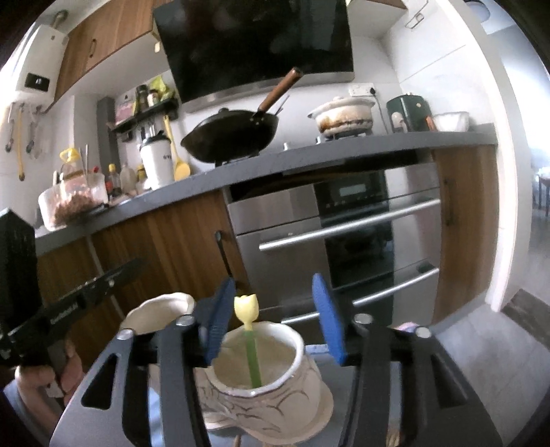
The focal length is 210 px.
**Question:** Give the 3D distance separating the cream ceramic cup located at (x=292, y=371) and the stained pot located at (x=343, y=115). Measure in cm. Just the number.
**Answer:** 74.7

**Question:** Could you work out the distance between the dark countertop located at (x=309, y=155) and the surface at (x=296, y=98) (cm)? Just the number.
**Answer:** 72.2

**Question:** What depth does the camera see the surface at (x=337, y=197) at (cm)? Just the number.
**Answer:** 48.2

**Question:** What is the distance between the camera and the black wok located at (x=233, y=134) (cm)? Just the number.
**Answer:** 59.9

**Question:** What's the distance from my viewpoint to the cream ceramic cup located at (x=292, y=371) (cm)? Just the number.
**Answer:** 11.7

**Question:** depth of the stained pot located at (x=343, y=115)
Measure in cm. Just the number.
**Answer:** 63.9

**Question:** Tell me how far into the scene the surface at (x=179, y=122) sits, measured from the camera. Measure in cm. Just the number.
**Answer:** 93.8

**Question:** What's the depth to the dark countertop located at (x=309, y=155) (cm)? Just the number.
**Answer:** 43.1

